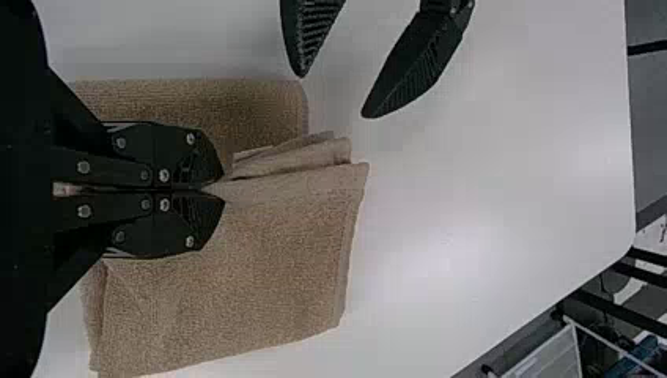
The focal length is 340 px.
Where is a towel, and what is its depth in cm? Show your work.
Position in the image: (184, 311)
Opposite edges: (80, 286), (354, 223)
Apparent size = sqrt((354 - 80)^2 + (286 - 223)^2) = 281 px
Physical size ≈ 19.9 cm
Depth = focal length * physical size / apparent size = 340 * 19.9 / 281 = 24.1 cm
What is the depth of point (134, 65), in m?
0.241
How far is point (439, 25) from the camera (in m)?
0.214
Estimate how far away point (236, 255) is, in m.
0.246
